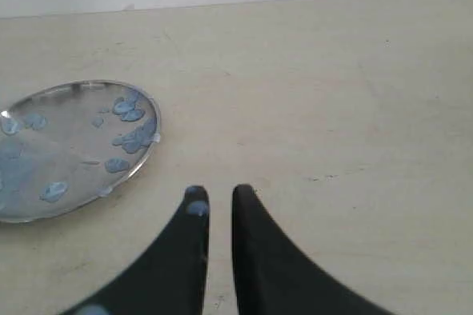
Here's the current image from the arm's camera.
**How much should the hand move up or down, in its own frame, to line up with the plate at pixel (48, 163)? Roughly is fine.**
11 centimetres down

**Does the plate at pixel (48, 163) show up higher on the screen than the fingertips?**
Yes

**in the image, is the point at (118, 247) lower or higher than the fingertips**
Lower

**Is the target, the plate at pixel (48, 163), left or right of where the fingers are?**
Left

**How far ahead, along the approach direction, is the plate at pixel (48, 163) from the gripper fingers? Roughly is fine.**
Approx. 24 centimetres

